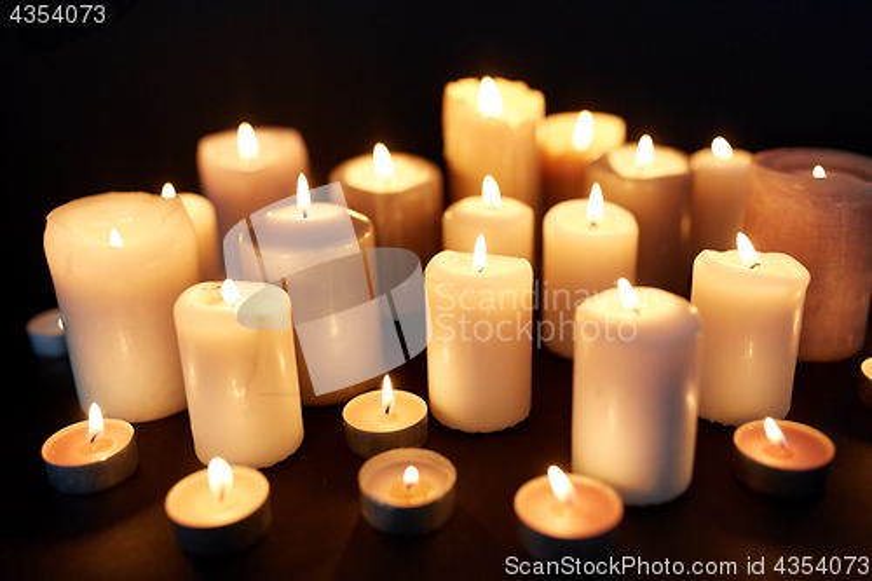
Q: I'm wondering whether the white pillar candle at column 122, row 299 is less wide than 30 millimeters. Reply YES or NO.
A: NO
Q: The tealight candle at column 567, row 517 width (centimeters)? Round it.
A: 4 centimeters
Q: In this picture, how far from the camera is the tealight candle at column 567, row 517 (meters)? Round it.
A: 0.49 meters
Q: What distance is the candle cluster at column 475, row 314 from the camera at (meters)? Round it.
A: 0.54 meters
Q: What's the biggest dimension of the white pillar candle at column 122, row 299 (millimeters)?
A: 96 millimeters
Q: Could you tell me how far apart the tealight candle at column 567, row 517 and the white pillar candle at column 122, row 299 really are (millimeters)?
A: 208 millimeters
